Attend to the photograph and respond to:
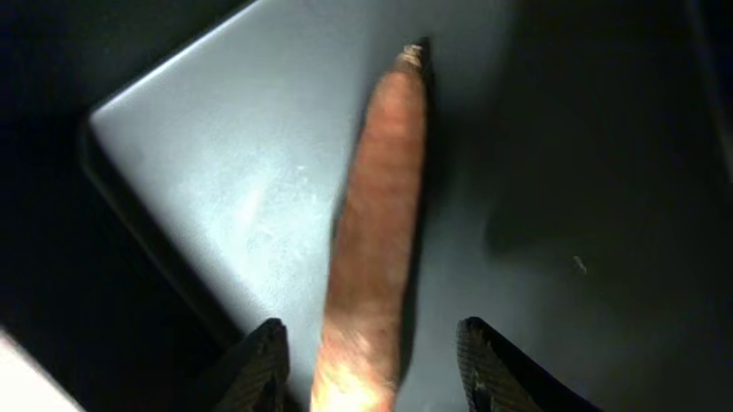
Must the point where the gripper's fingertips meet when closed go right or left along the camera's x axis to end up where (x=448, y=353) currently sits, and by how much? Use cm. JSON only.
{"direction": "right", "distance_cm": 2.9}

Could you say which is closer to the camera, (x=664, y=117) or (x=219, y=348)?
(x=664, y=117)

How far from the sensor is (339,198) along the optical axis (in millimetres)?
116

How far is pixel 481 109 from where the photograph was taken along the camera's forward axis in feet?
0.35

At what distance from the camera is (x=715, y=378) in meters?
0.13

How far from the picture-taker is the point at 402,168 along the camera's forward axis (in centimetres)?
9.5

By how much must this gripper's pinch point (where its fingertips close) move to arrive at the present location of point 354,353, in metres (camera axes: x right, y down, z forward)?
(-0.003, 0.007, 0.008)

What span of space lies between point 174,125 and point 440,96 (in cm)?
8.0

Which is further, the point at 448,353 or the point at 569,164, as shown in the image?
the point at 448,353

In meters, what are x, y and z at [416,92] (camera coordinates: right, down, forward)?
(0.012, -0.029, 0.094)

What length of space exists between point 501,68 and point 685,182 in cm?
6.5

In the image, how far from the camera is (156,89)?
0.11 metres

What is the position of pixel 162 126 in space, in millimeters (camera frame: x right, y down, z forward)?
(-63, -24, 112)

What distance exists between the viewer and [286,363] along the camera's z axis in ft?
0.33

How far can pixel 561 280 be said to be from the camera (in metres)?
0.12

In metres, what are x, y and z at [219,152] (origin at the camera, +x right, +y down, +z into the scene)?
(-0.046, -0.016, 0.114)

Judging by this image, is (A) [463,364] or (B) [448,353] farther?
(B) [448,353]

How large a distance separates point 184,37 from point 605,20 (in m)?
0.11

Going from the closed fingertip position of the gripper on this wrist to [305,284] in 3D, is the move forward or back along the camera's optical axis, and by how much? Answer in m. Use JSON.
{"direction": "forward", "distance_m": 0.031}

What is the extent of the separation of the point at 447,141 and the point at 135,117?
9.4cm

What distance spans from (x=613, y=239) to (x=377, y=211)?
0.08m

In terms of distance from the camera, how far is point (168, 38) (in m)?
0.10

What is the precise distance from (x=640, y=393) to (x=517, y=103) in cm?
11.6

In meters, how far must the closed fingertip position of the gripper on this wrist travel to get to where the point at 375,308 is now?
0.009

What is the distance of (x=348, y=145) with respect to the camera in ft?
0.36
